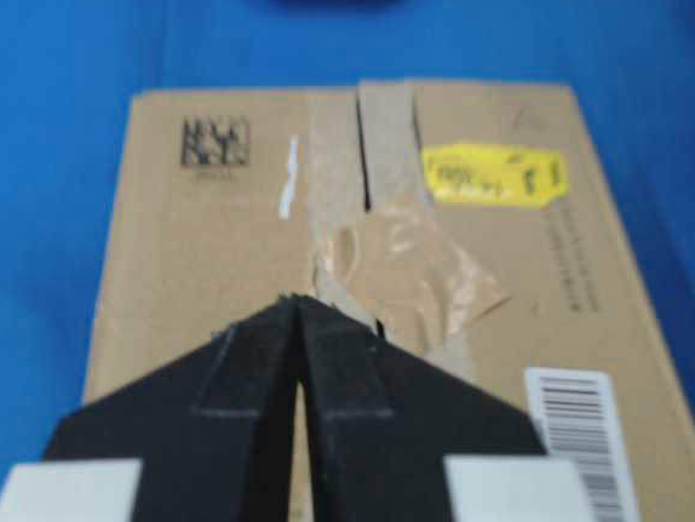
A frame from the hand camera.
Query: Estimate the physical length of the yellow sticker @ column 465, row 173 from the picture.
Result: 0.065 m.
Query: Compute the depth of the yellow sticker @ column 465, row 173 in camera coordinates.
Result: 0.336 m.
